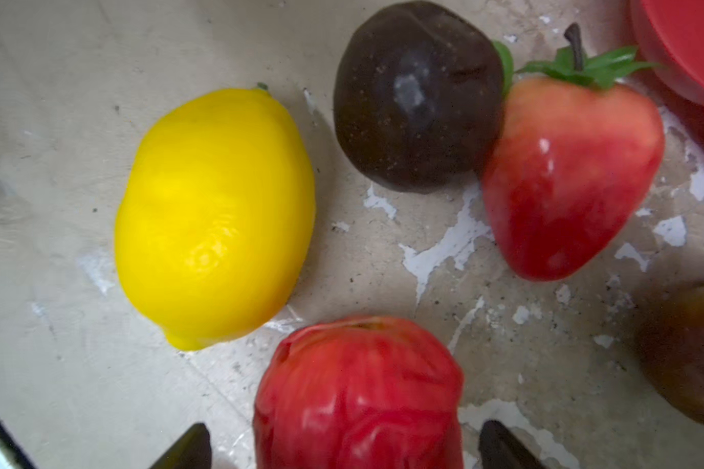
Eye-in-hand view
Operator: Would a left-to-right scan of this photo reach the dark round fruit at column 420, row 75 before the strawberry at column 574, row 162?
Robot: yes
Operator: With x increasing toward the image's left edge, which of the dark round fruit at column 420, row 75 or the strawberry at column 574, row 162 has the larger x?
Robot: the dark round fruit
